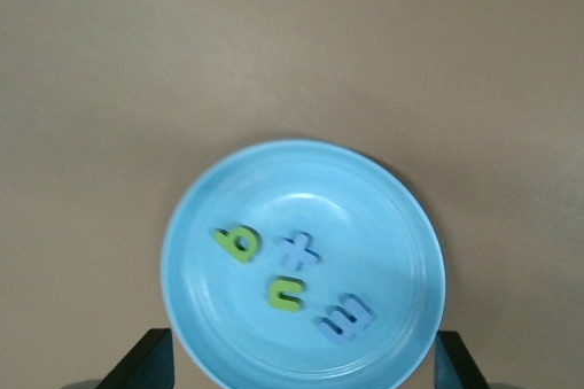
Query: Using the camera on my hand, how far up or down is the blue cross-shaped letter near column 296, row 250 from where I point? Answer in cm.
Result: Roughly 0.3 centimetres up.
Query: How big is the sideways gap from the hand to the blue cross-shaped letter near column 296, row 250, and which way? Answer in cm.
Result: 1.5 centimetres left.
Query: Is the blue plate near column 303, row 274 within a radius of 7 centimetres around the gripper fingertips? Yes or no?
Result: No
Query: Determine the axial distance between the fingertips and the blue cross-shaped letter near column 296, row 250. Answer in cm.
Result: Still 15.6 centimetres.
